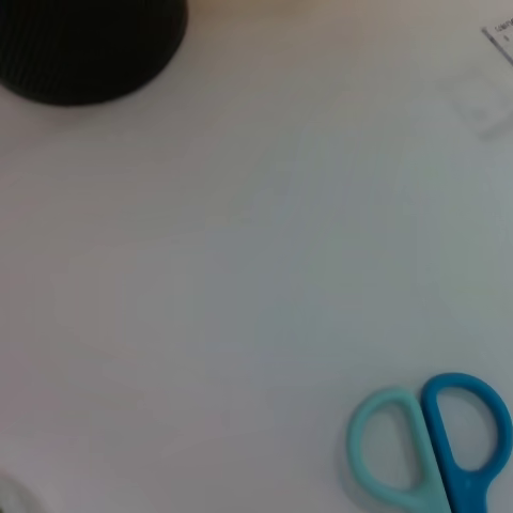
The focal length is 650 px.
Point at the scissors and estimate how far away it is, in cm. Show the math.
Location: (450, 488)
Edge pixels: (346, 442), (512, 442)
Size in the image = 512 - 346 = 166 px
Real size ≈ 5.2 cm
Distance = focal length · real size / size in the image = 650 · 5.2 / 166 = 20.4 cm
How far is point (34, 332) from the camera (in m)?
0.209
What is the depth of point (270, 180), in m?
0.231
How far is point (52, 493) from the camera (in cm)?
19.6
